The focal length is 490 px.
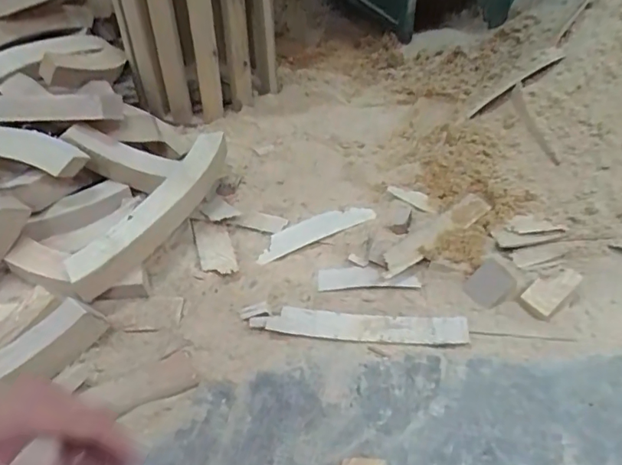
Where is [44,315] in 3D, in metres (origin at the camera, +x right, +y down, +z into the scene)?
(-0.323, 0.101, 0.592)

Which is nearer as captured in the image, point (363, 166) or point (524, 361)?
point (524, 361)

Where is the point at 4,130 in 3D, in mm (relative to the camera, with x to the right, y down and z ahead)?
(-473, -158, 756)

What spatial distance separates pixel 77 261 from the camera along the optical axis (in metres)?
0.62

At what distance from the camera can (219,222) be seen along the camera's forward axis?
0.77 meters

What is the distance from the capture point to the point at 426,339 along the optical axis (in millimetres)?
635

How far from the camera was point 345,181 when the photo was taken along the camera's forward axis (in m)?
0.87

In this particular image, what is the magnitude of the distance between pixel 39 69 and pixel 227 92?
0.35 m

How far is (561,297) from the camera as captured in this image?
65.6 centimetres

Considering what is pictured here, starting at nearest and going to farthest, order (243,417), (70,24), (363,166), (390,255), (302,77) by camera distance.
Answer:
(243,417)
(390,255)
(363,166)
(70,24)
(302,77)

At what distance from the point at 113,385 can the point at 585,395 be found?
1.828 feet

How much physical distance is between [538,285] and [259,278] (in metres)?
0.39

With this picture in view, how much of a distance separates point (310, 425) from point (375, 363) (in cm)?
11.2

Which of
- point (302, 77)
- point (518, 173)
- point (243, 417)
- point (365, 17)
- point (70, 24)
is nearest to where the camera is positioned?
point (243, 417)

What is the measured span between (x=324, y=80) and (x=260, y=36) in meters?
0.28

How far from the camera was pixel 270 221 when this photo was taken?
2.534 ft

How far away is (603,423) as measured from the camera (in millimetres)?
550

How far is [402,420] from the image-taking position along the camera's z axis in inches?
21.96

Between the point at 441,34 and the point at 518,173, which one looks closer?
the point at 518,173

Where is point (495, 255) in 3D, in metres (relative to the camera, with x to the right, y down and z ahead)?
(0.262, 0.032, 0.696)

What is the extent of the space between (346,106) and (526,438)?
2.489 feet

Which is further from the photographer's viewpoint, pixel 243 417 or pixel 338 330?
pixel 338 330

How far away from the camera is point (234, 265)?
70.5cm
